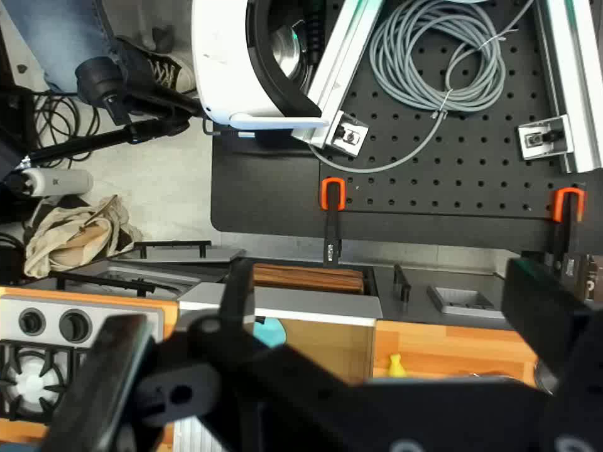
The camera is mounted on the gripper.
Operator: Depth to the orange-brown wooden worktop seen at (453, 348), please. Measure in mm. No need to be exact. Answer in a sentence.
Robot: The depth of the orange-brown wooden worktop seen at (453, 348) is 712 mm.
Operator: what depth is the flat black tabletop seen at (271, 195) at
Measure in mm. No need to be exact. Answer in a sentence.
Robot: The flat black tabletop seen at (271, 195) sits 616 mm from the camera.
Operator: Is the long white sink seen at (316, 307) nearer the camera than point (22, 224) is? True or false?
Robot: true
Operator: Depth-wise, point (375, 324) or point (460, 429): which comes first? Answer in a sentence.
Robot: Looking at point (375, 324) and point (460, 429), what sits nearer the lens is point (460, 429).
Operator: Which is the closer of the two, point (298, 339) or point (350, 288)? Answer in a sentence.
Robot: Between point (298, 339) and point (350, 288), the one that comes first in depth is point (298, 339).
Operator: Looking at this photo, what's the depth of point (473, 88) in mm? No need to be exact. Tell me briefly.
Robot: The scene depth at point (473, 88) is 544 mm.
